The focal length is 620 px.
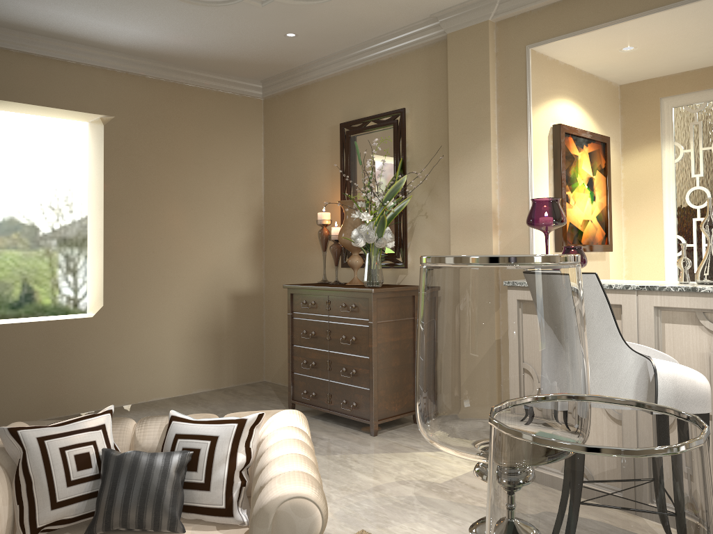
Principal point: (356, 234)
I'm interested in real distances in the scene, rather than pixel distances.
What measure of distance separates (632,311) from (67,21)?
3.38 m

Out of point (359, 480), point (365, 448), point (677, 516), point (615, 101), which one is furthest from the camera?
point (615, 101)

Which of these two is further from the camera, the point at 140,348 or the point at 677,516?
the point at 140,348

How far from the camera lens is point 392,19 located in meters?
3.66

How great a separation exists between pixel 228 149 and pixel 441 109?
185cm

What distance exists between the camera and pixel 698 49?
326 centimetres

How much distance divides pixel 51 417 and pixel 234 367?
1324mm

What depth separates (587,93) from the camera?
144 inches

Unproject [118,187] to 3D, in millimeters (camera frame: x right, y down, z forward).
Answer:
(-1601, -314, 4152)

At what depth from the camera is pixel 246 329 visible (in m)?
4.80

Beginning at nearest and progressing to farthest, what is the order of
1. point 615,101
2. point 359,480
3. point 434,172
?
point 359,480, point 434,172, point 615,101

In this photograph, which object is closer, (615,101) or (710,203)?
(710,203)

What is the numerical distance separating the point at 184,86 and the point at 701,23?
3.30 metres

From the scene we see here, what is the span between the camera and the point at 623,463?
0.57m

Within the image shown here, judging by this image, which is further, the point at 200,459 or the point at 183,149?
the point at 183,149

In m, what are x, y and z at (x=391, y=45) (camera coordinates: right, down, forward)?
(0.22, -1.19, 3.88)

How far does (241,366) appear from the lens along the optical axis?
4763mm

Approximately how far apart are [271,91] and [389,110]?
131 cm

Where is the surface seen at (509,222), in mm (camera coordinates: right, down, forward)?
(814, -59, 3285)

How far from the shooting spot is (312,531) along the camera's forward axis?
1.19m

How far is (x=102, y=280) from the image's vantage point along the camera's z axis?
4081mm

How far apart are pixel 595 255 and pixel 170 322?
2.88 meters

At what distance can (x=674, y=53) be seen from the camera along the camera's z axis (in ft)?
11.0
